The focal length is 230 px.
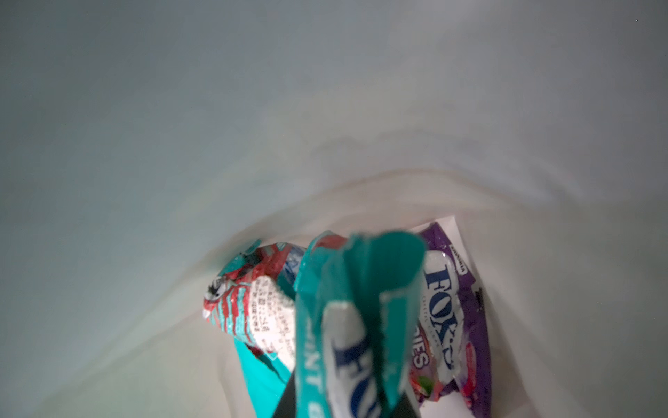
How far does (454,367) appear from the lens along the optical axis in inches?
7.41

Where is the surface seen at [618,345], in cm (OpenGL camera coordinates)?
(19.5, -8.2, -16.4)

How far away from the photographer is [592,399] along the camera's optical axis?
0.502ft

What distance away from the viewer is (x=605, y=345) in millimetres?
166

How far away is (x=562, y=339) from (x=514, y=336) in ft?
0.099

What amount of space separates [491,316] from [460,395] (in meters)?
0.065

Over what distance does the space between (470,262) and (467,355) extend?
0.079m

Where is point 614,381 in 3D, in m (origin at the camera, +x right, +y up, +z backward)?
(0.182, -0.100, -0.154)

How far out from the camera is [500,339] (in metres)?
0.190

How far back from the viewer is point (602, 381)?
15.6 centimetres

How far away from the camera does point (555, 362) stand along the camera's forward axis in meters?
0.170

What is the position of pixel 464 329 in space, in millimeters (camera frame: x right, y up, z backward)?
(105, -87, -198)

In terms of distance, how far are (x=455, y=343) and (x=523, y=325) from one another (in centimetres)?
5.5

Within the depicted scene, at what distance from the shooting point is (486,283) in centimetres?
21.8

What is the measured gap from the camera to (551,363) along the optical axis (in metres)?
0.171

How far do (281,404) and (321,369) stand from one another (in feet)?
0.047

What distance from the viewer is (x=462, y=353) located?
0.626 feet
